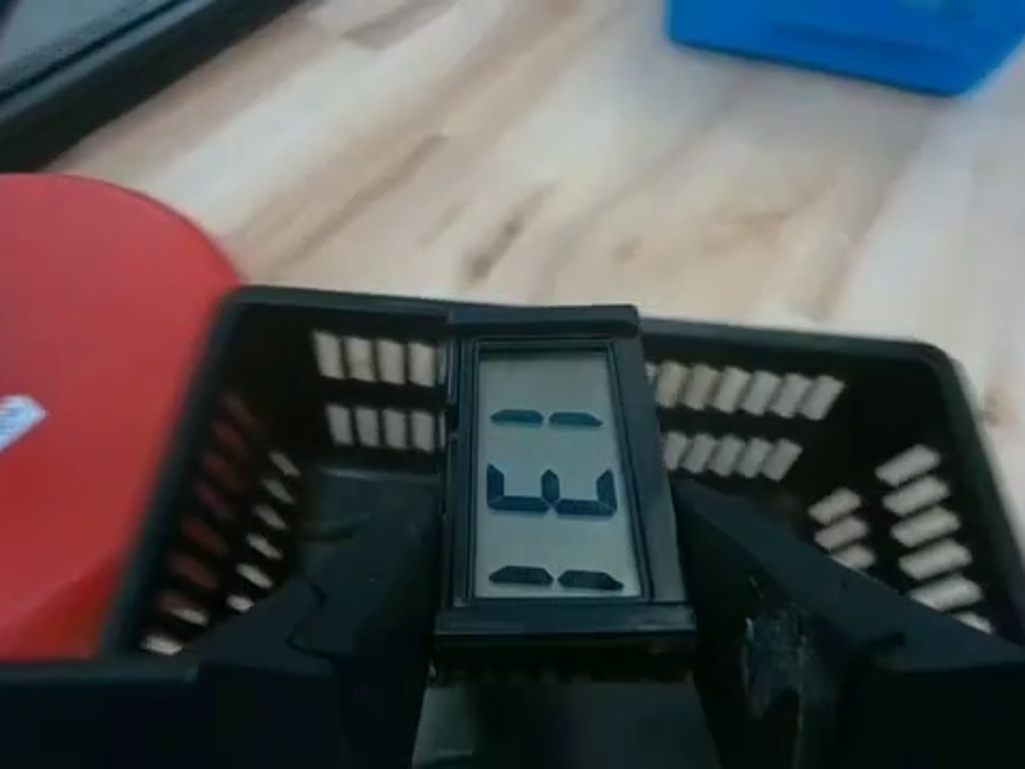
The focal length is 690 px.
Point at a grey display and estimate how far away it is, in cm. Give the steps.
Pixel: (554, 505)
Endpoints: (477, 476), (624, 476)
Apparent size = 624 - 477 = 147 px
Real size ≈ 2.2 cm
Depth = focal length * real size / apparent size = 690 * 2.2 / 147 = 10.3 cm
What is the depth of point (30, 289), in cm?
17.3
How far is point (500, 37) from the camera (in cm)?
29.1
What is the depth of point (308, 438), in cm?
16.7
